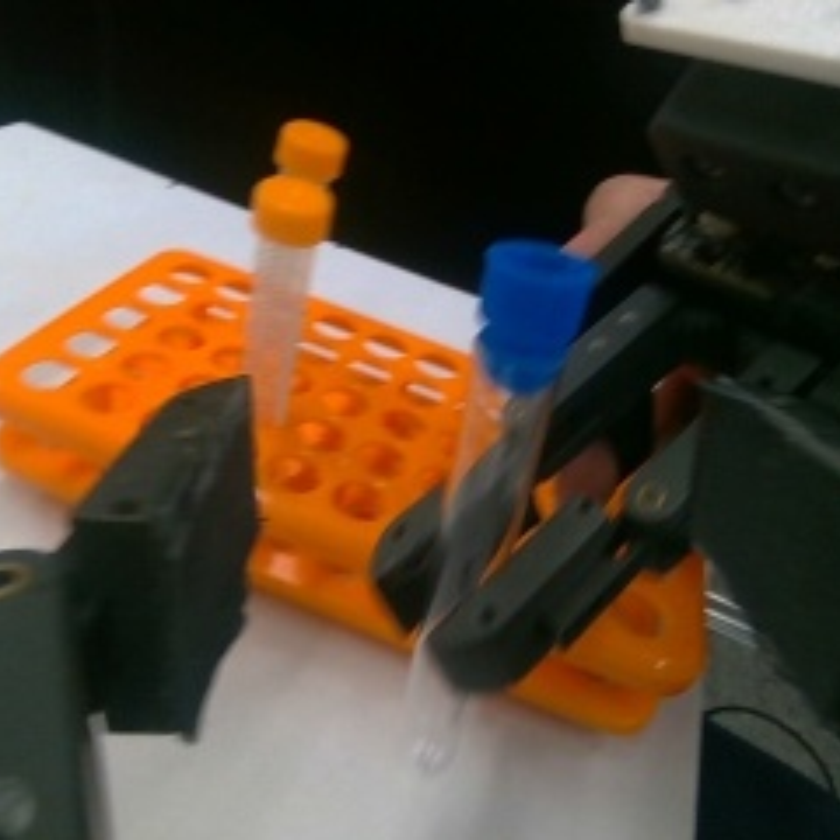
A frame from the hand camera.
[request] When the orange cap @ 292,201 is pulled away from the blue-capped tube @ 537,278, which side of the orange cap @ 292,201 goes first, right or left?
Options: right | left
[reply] left
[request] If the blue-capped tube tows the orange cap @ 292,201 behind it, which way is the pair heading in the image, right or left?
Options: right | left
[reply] right
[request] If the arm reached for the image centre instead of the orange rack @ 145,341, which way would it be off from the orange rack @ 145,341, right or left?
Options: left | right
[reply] right
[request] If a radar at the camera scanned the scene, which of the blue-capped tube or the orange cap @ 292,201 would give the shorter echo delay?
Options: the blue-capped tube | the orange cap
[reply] the blue-capped tube
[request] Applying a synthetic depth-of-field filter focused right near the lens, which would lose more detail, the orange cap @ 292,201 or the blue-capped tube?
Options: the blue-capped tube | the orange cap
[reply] the orange cap
